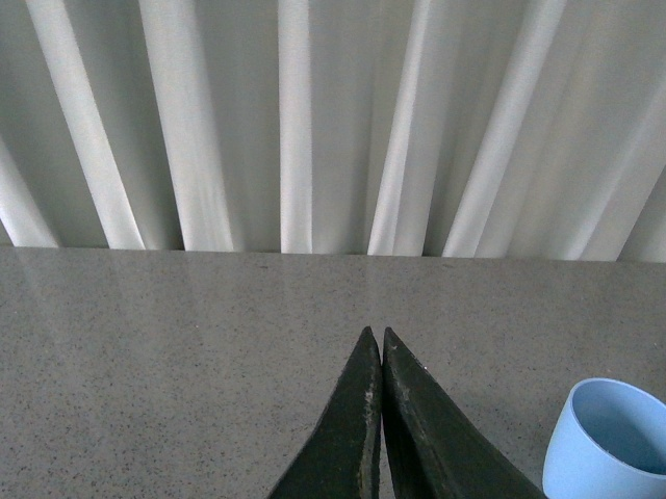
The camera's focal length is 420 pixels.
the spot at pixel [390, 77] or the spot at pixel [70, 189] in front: The spot at pixel [390, 77].
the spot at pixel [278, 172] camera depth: 0.61 m.
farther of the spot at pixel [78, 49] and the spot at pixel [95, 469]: The spot at pixel [78, 49].
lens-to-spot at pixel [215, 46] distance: 0.49 m.
